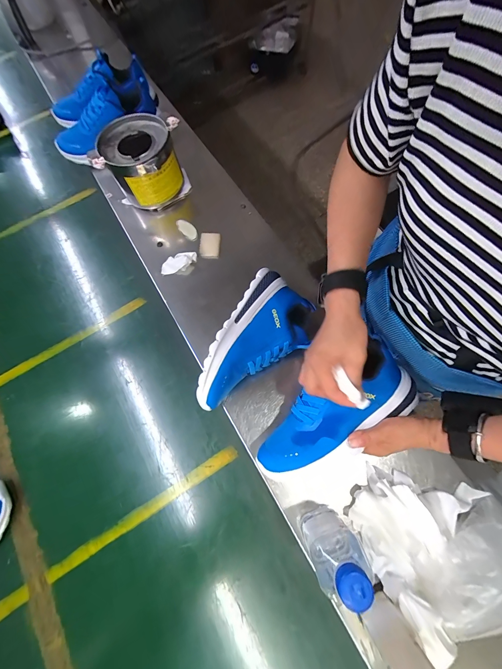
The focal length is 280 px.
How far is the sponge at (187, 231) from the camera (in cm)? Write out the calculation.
Edges: (178, 219), (196, 239)
True span ≈ 5.8 cm
Span in the image = √((196 - 178)² + (239 - 219)²) = 27 px
Distance from the camera = focal length · true span / span in the image = 280 · 5.8 / 27 = 60.1 cm
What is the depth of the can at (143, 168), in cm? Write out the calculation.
Edges: (106, 125), (181, 196)
True span ≈ 21.9 cm
Span in the image = √((181 - 106)² + (196 - 125)²) = 103 px
Distance from the camera = focal length · true span / span in the image = 280 · 21.9 / 103 = 59.5 cm
